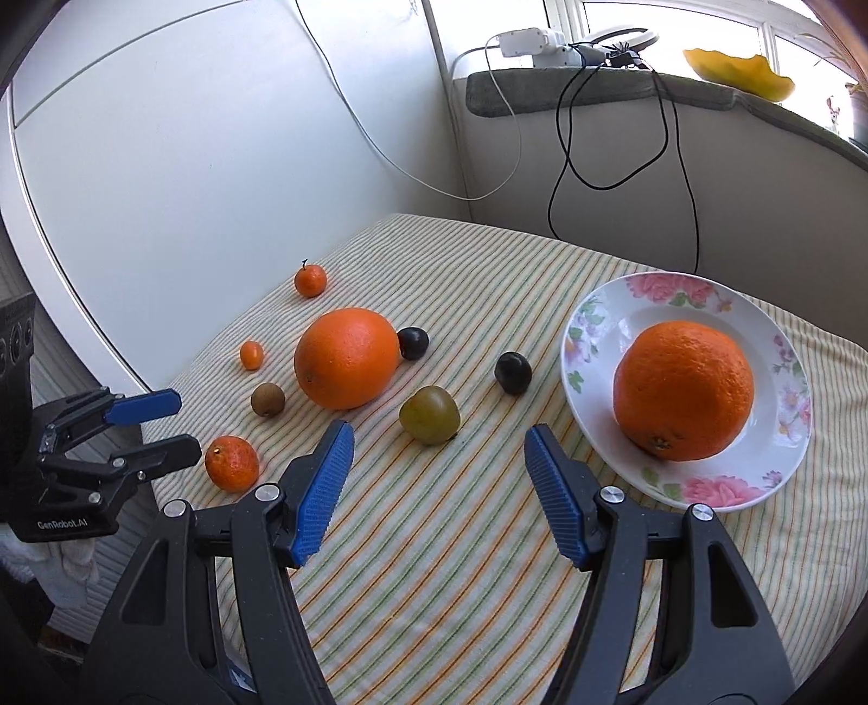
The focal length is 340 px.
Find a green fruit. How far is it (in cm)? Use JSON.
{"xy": [429, 415], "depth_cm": 17.6}
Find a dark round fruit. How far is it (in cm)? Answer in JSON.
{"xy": [514, 370], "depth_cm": 19.6}
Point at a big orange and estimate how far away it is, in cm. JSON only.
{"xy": [682, 390], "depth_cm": 10.6}
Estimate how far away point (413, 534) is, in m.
0.148
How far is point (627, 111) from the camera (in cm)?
30.6
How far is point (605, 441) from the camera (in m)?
0.136
